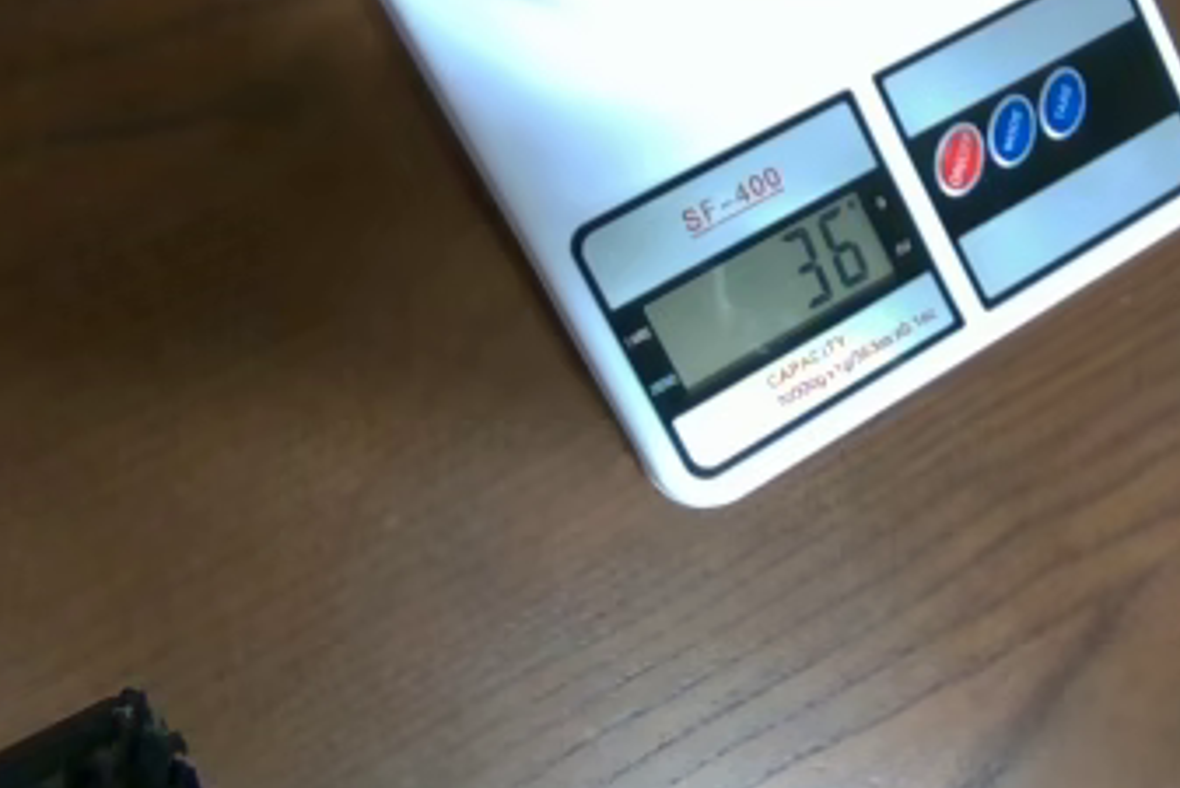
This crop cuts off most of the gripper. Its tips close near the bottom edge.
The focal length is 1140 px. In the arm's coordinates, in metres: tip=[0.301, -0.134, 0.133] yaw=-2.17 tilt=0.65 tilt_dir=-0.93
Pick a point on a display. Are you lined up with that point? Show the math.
Display: at (817, 260)
Spot straight below the gripper: (568, 647)
Gap right in the picture ≈ 0.046 m
Gap up in the picture ≈ 0.078 m
Picture right, in the arm's axes = (cos(yaw), sin(yaw)) = (cos(-2.17), sin(-2.17)) = (-0.564, -0.826)
Picture up, in the arm's axes = (-sin(yaw), cos(yaw)) = (0.826, -0.564)
Move = gap right * picture right + gap up * picture up = 0.046 * (-0.564, -0.826) + 0.078 * (0.826, -0.564) = (0.038, -0.082) m
Goal = tip + move = (0.301, -0.134) + (0.038, -0.082) = (0.339, -0.216) m
Distance to move = sqrt(0.038^2 + (-0.082)^2) = 0.090 m
Lined up (within 0.02 m)? 0.090 >= 0.02, so no
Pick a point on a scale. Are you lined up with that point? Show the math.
Scale: at (824, 162)
Spot straight below the gripper: (568, 647)
Gap right in the picture ≈ 0.047 m
Gap up in the picture ≈ 0.098 m
Picture right, in the arm's axes = (cos(yaw), sin(yaw)) = (cos(-2.17), sin(-2.17)) = (-0.564, -0.826)
Picture up, in the arm's axes = (-sin(yaw), cos(yaw)) = (0.826, -0.564)
Move = gap right * picture right + gap up * picture up = 0.047 * (-0.564, -0.826) + 0.098 * (0.826, -0.564) = (0.054, -0.094) m
Goal = tip + move = (0.301, -0.134) + (0.054, -0.094) = (0.355, -0.228) m
Distance to move = sqrt(0.054^2 + (-0.094)^2) = 0.108 m
Lined up (within 0.02 m)? 0.108 >= 0.02, so no
